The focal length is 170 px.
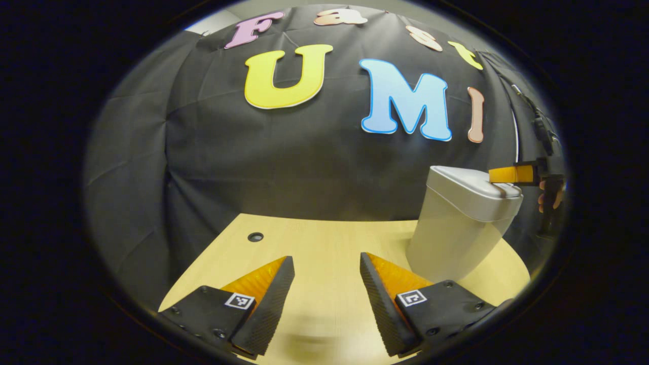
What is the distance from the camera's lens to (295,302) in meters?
0.274

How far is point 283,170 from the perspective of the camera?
556mm

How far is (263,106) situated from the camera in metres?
0.479

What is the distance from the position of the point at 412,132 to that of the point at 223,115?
2.353 feet

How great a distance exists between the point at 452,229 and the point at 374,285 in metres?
0.256

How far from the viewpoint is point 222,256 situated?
15.05 inches

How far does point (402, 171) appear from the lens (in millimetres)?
530

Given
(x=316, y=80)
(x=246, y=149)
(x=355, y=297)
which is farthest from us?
(x=246, y=149)

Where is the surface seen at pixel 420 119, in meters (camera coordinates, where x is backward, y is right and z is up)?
(-0.462, 0.343, 0.274)

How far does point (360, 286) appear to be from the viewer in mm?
326

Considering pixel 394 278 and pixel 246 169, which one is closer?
pixel 394 278

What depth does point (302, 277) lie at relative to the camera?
355 millimetres

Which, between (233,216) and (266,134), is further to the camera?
(233,216)

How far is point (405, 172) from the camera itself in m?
0.531

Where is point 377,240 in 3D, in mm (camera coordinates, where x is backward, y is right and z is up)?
(-506, 182, -207)

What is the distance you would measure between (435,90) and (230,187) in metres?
0.948

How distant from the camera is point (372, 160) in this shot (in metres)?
0.523

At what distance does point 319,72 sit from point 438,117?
1.562 feet

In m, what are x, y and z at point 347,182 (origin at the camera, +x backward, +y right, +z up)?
(-0.560, 0.080, 0.015)

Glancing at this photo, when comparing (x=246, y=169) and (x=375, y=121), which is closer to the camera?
(x=375, y=121)

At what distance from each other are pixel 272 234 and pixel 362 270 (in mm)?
460

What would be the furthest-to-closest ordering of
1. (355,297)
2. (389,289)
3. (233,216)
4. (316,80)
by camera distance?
(233,216), (316,80), (355,297), (389,289)

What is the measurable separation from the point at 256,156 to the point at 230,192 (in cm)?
21.7
